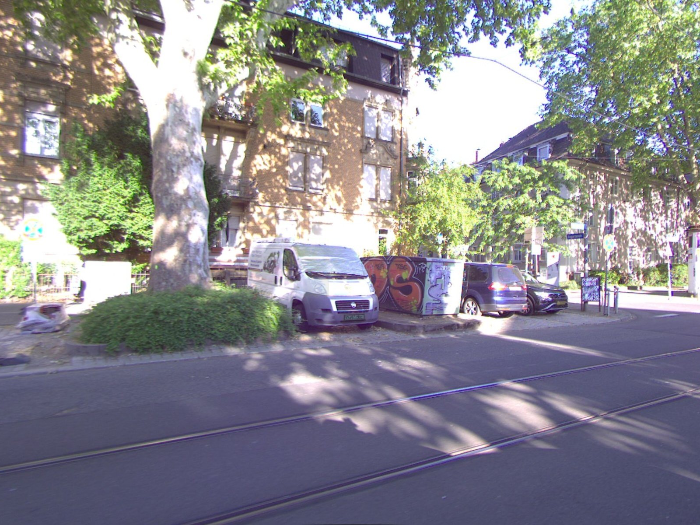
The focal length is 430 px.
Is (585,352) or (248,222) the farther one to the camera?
(248,222)

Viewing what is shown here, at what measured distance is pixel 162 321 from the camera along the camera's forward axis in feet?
25.8

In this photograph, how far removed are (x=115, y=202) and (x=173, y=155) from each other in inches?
278

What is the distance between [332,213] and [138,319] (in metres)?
17.5

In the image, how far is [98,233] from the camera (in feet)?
55.5

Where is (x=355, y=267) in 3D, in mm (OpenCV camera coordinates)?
(140, 117, 11078)

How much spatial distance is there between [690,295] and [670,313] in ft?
31.2

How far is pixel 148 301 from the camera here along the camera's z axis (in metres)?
7.77

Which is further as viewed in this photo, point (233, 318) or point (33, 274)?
point (33, 274)

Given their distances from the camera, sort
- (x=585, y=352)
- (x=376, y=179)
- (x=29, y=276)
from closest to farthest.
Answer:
(x=585, y=352) → (x=29, y=276) → (x=376, y=179)

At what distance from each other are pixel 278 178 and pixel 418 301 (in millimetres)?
13882

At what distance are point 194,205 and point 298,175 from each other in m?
14.6

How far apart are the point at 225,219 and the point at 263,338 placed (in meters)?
12.2

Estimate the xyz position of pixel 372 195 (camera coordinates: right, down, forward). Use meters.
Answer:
(1.40, -3.85, 25.94)

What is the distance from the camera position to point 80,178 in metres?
15.4

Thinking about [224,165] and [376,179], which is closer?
[224,165]

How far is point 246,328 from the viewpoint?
8646 mm

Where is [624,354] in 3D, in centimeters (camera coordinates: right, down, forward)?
(496, 159, 769)

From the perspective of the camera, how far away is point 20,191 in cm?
1764

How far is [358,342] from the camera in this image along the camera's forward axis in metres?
9.15

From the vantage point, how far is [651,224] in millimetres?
42341

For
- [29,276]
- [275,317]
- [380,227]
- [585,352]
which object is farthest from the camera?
[380,227]

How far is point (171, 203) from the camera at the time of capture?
9.42m
